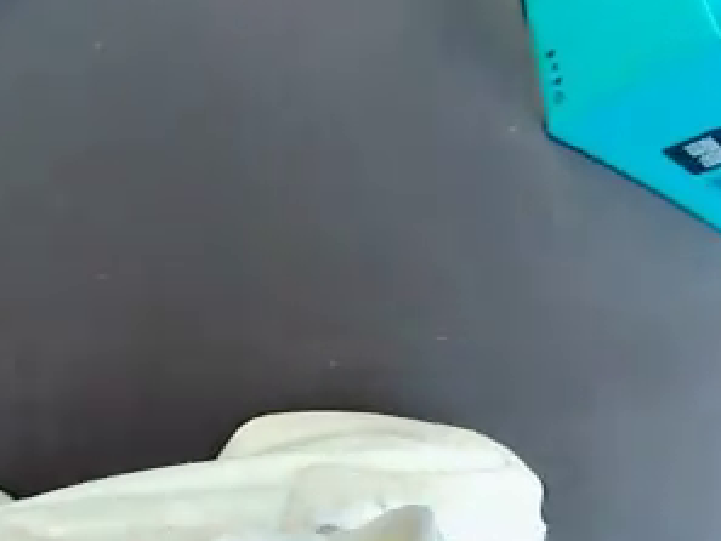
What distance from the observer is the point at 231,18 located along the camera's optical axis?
23.8cm

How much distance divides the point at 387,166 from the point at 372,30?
0.093 m

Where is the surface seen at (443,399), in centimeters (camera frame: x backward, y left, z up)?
(-22.9, -3.8, -5.9)

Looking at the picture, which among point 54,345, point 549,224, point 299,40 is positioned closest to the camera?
point 54,345

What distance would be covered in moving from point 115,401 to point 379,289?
0.403 feet

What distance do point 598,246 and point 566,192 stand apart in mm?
42

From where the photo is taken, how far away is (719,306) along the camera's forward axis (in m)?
0.395

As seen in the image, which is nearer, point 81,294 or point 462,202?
point 81,294

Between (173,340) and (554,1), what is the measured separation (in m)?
0.345

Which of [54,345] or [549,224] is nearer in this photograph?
[54,345]

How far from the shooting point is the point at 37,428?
153 mm

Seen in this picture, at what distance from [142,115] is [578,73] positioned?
10.22 inches

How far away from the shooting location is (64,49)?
19.5 cm

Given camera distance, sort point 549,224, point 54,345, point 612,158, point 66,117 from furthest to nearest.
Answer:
point 612,158
point 549,224
point 66,117
point 54,345

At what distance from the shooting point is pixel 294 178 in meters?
0.228

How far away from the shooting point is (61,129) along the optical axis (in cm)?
18.6

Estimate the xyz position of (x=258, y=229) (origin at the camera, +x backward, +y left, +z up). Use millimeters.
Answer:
(-214, 43, 18)

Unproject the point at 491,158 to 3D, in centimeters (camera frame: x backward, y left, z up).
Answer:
(-28.9, -7.4, 6.8)

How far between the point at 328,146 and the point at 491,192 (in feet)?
0.320

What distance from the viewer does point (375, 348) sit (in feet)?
0.727

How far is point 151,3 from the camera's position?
0.722 feet

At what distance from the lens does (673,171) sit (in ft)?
1.116

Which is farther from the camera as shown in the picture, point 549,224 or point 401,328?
point 549,224
